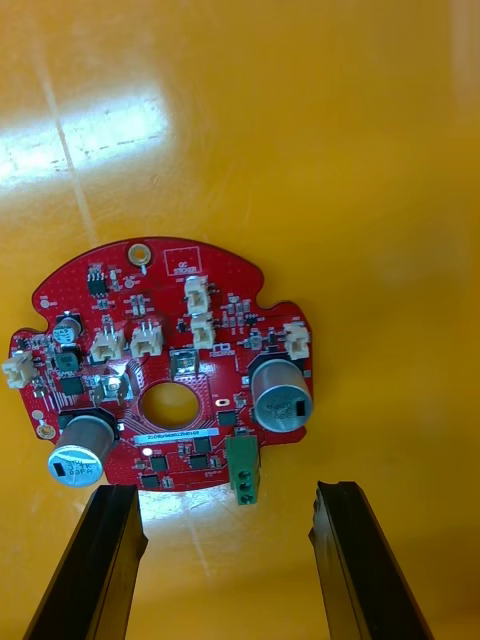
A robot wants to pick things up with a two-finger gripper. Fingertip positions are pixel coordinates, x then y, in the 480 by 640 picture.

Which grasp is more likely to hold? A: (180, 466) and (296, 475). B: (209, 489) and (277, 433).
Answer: A

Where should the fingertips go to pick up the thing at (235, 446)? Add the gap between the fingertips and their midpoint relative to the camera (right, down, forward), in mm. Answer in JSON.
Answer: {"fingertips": [[194, 465], [289, 458]], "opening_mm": 32, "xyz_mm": [4, 51, 131]}

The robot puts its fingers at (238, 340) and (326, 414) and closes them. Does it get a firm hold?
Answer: Yes

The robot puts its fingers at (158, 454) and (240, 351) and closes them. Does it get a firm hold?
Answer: No

